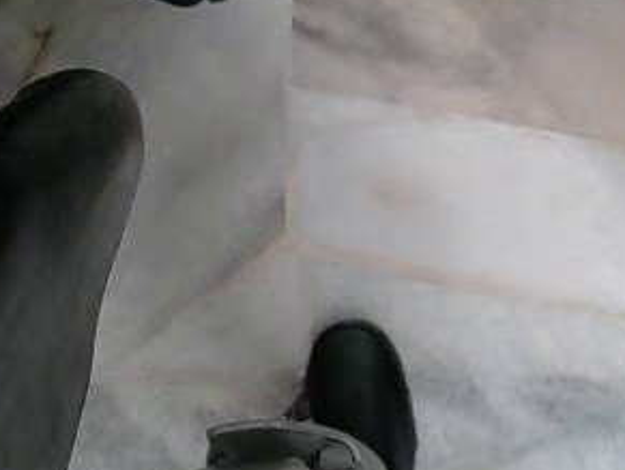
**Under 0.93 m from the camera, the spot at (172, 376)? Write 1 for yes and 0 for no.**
1

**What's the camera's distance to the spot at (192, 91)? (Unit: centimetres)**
64.7 cm.

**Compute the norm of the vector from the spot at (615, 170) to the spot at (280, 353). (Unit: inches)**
10.7 in.

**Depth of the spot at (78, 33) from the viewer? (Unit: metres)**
0.658 m.

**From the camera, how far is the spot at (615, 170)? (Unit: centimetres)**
61.5 cm.

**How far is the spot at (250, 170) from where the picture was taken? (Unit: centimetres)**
64.3 cm.

